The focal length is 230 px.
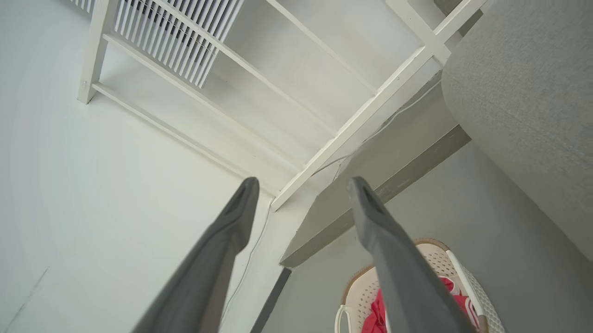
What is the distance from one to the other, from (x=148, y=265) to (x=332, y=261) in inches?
27.58

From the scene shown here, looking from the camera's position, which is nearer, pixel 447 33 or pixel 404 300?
pixel 404 300

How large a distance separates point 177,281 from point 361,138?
103.5 cm

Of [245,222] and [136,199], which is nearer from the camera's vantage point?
[245,222]

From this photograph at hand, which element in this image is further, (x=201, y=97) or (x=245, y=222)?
(x=201, y=97)

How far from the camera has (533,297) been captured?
13.89 inches

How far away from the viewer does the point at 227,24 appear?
0.701 m

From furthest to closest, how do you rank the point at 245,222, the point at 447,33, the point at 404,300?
the point at 447,33 → the point at 245,222 → the point at 404,300

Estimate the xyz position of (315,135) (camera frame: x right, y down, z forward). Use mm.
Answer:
(85, -135, 1081)

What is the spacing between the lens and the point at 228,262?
7.6 cm

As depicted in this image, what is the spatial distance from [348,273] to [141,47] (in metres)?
1.039

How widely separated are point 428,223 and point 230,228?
657 mm

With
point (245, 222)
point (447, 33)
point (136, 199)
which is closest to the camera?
point (245, 222)

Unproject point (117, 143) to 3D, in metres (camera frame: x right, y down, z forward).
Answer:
(-0.679, -0.077, 0.831)

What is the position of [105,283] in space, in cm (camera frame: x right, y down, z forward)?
(-69.1, 43.0, 77.6)

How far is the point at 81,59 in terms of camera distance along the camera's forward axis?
806mm

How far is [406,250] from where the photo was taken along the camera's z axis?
7.1 centimetres

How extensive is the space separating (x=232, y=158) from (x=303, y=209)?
0.413 metres

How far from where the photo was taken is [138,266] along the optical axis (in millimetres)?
829

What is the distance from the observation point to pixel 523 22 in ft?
0.850

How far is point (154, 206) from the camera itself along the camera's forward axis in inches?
34.07

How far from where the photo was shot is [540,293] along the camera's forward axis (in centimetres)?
34.7

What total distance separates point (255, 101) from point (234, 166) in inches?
12.07
